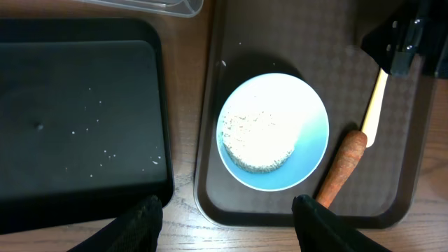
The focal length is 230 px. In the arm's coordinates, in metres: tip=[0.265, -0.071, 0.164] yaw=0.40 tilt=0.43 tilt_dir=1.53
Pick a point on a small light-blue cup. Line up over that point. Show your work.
Small light-blue cup: pixel (277, 180)
Going straight down, the gripper lands at: (195, 144)
Offset right in the image ≈ 0.091 m
Offset up in the image ≈ -0.039 m
Image right, in the arm's axes = (cos(yaw), sin(yaw)) = (cos(0.40), sin(0.40)) = (0.921, 0.389)
Image up, in the arm's axes = (-sin(yaw), cos(yaw)) = (-0.389, 0.921)
Move = offset right × image right + offset up × image up = 0.091 × (0.921, 0.389) + (-0.039) × (-0.389, 0.921) = (0.099, -0.001) m
Target = tip + move = (0.265, -0.071) + (0.099, -0.001) = (0.364, -0.072) m
Length of the move = √(0.099² + (-0.001)²) = 0.099 m
Lined up already (within 0.02 m)? 0.099 ≥ 0.02, so no
